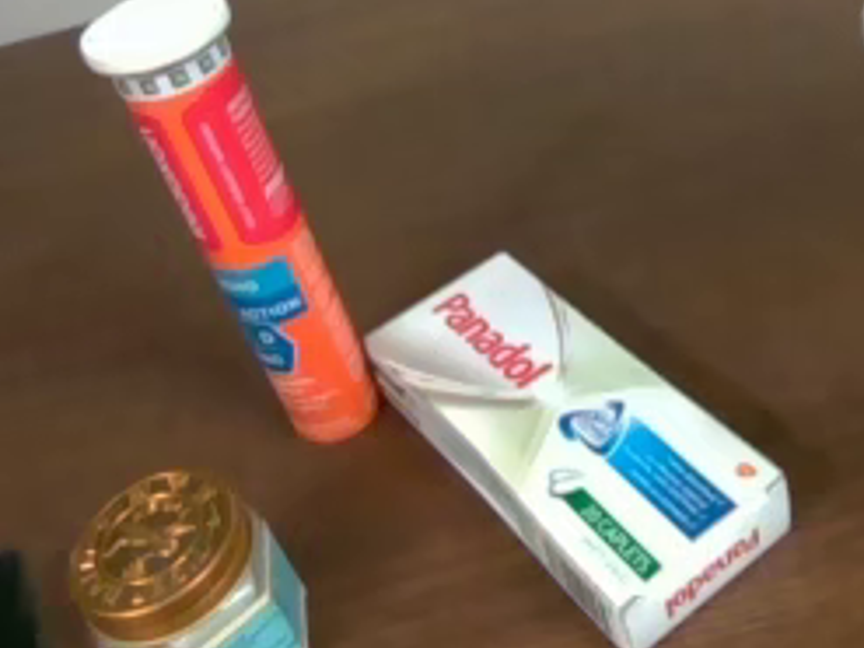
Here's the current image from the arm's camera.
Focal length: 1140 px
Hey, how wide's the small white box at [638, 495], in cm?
5.1 centimetres
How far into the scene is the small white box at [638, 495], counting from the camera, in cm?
Roughly 26.7 centimetres from the viewpoint.
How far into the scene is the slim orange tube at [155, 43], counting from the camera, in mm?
Its depth is about 255 millimetres.
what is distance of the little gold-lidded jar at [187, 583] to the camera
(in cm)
24.3 centimetres or so.
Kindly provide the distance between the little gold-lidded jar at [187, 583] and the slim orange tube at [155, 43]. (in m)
That's roughly 0.118 metres.
